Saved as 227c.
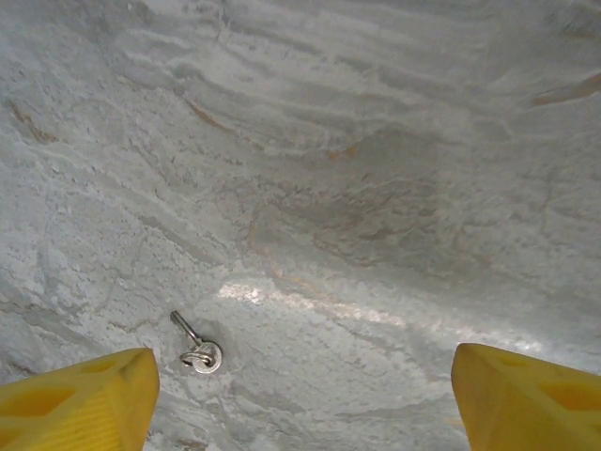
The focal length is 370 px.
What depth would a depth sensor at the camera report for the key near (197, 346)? 177 mm
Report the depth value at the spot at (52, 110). 178 mm
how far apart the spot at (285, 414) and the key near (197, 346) 53 mm
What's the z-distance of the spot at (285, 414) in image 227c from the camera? 172 mm
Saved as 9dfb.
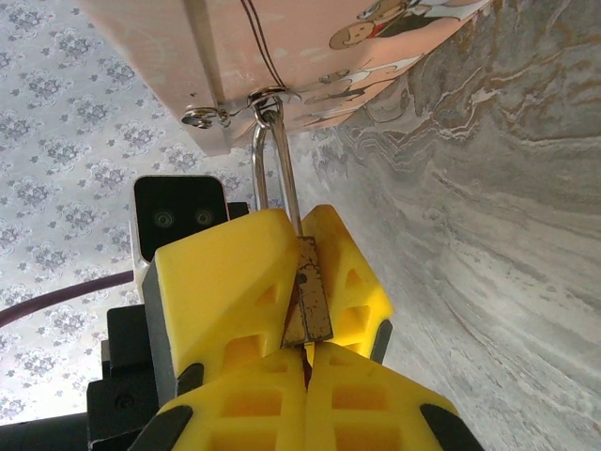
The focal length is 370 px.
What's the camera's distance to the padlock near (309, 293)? 92 mm
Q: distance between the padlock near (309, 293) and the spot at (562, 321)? 65 mm
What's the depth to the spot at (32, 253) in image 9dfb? 628 mm
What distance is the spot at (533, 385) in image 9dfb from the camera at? 111 mm
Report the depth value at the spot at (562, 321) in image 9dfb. 93 mm
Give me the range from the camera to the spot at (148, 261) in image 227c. 178 mm
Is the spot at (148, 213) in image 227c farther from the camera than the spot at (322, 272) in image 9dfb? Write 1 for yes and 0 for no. 1
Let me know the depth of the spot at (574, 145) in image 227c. 125 mm
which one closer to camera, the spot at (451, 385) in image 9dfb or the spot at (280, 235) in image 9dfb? The spot at (280, 235) in image 9dfb
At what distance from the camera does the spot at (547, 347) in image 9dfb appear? 101 mm
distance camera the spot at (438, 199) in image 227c 139 mm
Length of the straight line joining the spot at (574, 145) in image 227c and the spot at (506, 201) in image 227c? 28 mm
